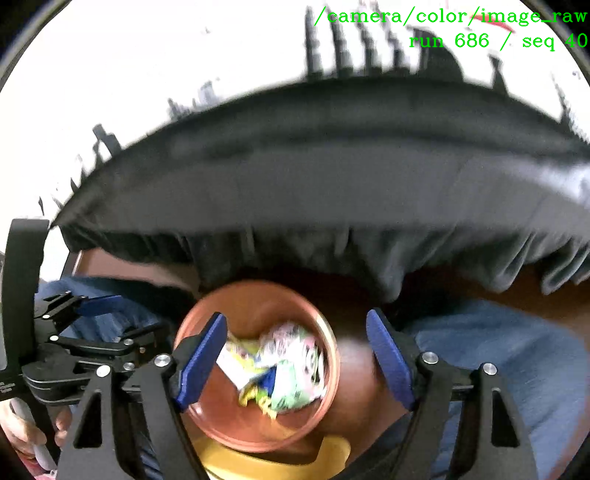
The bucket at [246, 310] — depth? 35.5 cm
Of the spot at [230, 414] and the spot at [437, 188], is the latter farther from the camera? no
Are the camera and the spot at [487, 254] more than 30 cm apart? no
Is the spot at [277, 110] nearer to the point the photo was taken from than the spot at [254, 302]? yes
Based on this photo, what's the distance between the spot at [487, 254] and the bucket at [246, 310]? 35.4 cm
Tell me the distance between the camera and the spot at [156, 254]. 35.8 cm
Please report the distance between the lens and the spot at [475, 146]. 9.8 cm
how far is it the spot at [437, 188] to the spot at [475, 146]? 4.5 cm
